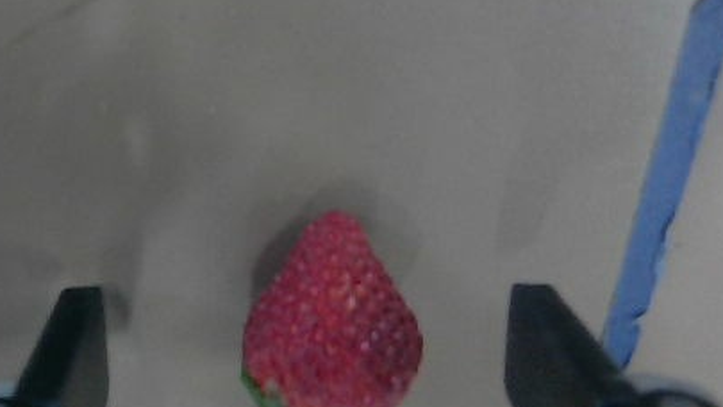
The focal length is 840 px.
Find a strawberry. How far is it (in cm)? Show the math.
Pixel: (332, 338)
Opposite edges: (267, 289), (410, 384)
Span in pixels = sqrt((410 - 267)^2 + (384 - 289)^2) = 172 px
Physical span ≈ 2.9 cm
Depth = focal length * physical span / span in pixels = 840 * 2.9 / 172 = 14.2 cm
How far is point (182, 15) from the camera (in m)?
0.128
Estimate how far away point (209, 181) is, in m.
0.144
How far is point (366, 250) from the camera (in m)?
0.147
